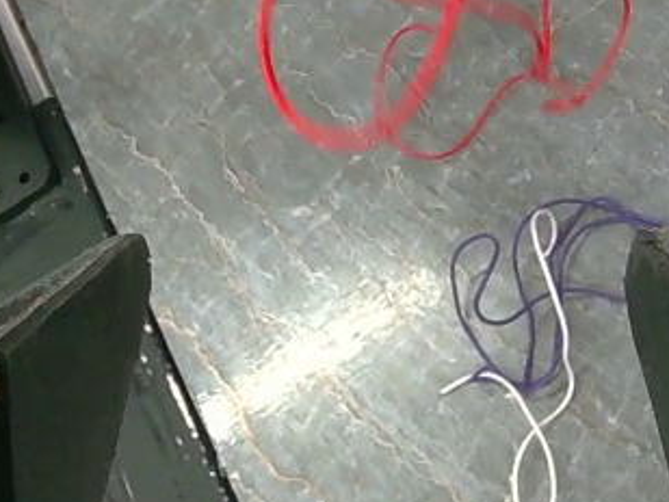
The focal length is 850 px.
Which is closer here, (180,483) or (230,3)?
(180,483)

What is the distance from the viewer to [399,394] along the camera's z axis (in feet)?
1.211

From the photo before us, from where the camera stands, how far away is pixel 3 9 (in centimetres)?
48.1

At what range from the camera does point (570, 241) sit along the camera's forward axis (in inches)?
14.00

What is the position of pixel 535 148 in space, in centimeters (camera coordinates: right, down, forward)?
(9.1, -4.6, 37.4)

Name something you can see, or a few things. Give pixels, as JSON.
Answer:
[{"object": "purple cable", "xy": [531, 308]}, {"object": "red cable", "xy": [358, 22]}]

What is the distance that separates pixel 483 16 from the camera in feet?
1.297

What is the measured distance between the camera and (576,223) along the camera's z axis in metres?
0.362

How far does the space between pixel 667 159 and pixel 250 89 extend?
203 millimetres

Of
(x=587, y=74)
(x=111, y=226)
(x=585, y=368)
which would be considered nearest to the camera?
(x=585, y=368)

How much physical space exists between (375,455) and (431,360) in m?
0.046

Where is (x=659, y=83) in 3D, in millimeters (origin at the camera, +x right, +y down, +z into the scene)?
(145, -75, 363)

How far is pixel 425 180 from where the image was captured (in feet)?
1.266

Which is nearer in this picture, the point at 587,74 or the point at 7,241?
the point at 587,74

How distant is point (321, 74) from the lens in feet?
1.357

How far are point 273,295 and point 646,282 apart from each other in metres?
0.271

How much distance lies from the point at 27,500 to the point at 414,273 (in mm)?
282

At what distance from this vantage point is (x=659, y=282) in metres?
0.131
